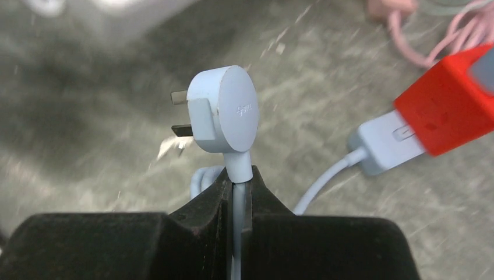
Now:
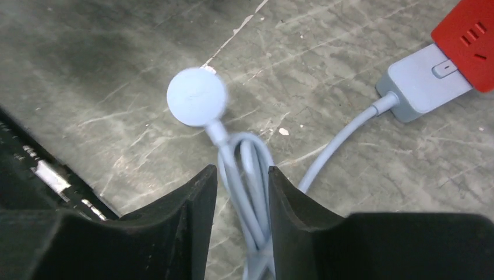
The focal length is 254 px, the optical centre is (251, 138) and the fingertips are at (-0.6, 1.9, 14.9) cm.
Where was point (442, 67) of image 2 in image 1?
[401, 132]
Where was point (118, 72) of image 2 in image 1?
[90, 136]
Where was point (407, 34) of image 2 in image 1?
[362, 109]
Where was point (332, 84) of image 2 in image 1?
[303, 153]
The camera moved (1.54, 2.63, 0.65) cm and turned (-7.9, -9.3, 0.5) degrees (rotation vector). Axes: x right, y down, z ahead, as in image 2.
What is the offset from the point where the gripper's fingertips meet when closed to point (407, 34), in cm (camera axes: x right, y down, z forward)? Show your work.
Same point in image 1: (362, 109)
Lens distortion: small
With the camera's turn undone = (362, 109) rotated by (7.9, 9.3, -0.5) degrees = (419, 67)
Parallax in y = 67 − 34 = 33 px
Pixels from centre = 67 − 138 = -71 px
Depth = (focal length × move down − pixels from centre × move ahead) ÷ parallax = (254 × 2.63 − (-71) × 0.65) ÷ 33 = (668.02 − (-46.15)) ÷ 33 = 714.17 ÷ 33 = 21.6 cm
Right of the camera ≈ 13.5 cm
Down from the camera ≈ -9.0 cm
Offset = (right, down, depth) − fingertips = (13.5, -9.0, 21.6) − (-0.6, 1.9, 14.9) = (14.1, -10.9, 6.7) cm
Between the fingers? no
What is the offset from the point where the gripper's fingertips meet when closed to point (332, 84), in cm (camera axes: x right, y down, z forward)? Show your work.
Same point in image 1: (303, 153)
Lens distortion: small
With the camera's turn undone = (303, 153) rotated by (7.9, 9.3, -0.5) degrees = (348, 117)
Parallax in y = 117 − 84 = 33 px
Pixels from centre = 117 − 138 = -21 px
Depth = (focal length × move down − pixels from centre × move ahead) ÷ parallax = (254 × 2.63 − (-21) × 0.65) ÷ 33 = (668.02 − (-13.65)) ÷ 33 = 681.67 ÷ 33 = 20.7 cm
Right of the camera = (x − centre x) × depth ÷ focal length = (332 − 251) × 20.7 ÷ 254 = 6.6 cm
Down from the camera = (y − centre y) × depth ÷ focal length = (84 − 138) × 20.7 ÷ 254 = -4.4 cm
Offset = (right, down, depth) − fingertips = (6.6, -4.4, 20.7) − (-0.6, 1.9, 14.9) = (7.2, -6.3, 5.8) cm
Between the fingers? no
